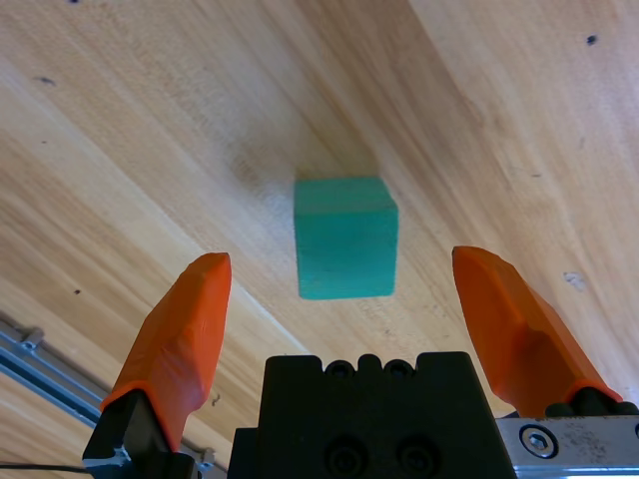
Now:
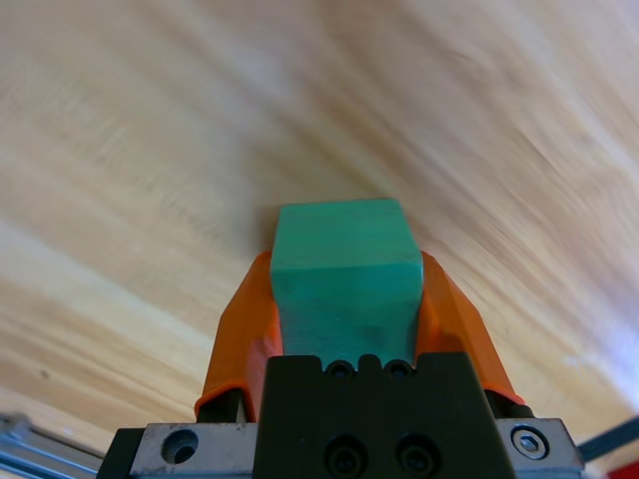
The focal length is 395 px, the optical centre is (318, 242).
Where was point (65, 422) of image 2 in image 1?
[75, 342]
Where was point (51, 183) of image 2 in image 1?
[152, 125]
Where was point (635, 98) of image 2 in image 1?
[568, 154]
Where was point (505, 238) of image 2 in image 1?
[473, 236]
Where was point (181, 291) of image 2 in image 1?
[224, 235]
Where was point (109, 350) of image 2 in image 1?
[143, 278]
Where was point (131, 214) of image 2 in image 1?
[207, 163]
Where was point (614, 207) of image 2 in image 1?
[547, 227]
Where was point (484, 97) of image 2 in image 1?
[478, 132]
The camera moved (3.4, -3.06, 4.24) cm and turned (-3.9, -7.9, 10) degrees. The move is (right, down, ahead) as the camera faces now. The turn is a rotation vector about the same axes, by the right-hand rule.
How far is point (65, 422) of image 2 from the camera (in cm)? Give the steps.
Match in image 1: (75, 342)
Lens distortion: small
Corrected for the turn = (75, 342) rotated by (3.9, 7.9, -10) degrees = (164, 341)
Parallax in x = 164 - 65 = 99 px
Pixels from centre = 164 - 318 = -154 px
Depth = (focal length × move right - pixels from centre × move ahead) / parallax = (395 × 3.4 - (-154) × 4.24) / 99 = (1343 - (-652.96)) / 99 = 1995.96 / 99 = 20.2 cm
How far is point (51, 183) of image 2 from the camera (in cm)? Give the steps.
Match in image 1: (152, 125)
Lens distortion: small
Corrected for the turn = (152, 125) rotated by (3.9, 7.9, -10) degrees = (191, 127)
Parallax in x = 191 - 51 = 140 px
Pixels from centre = 191 - 318 = -127 px
Depth = (focal length × move right - pixels from centre × move ahead) / parallax = (395 × 3.4 - (-127) × 4.24) / 140 = (1343 - (-538.48)) / 140 = 1881.48 / 140 = 13.4 cm
